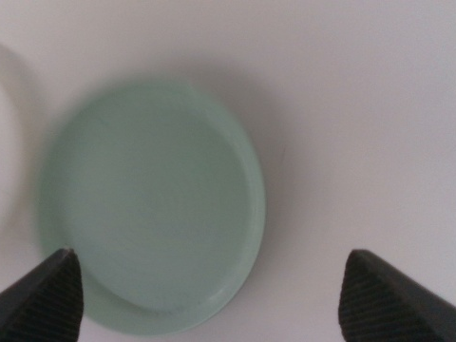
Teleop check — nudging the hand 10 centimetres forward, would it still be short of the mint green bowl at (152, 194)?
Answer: Yes.
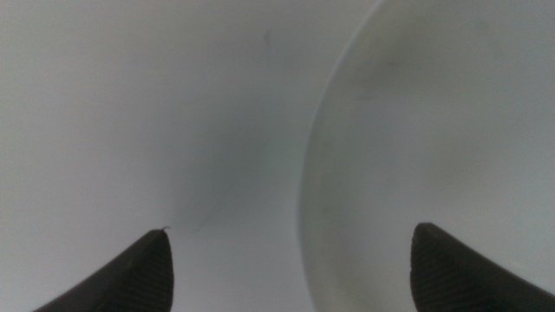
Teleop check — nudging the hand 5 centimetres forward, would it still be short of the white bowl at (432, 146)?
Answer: No.
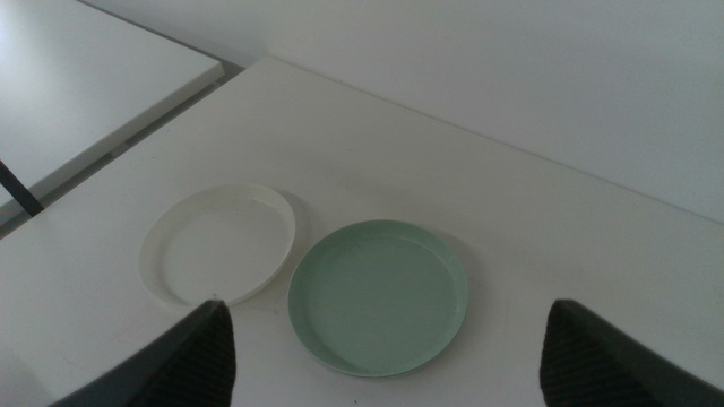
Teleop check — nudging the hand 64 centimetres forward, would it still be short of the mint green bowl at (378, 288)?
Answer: No.
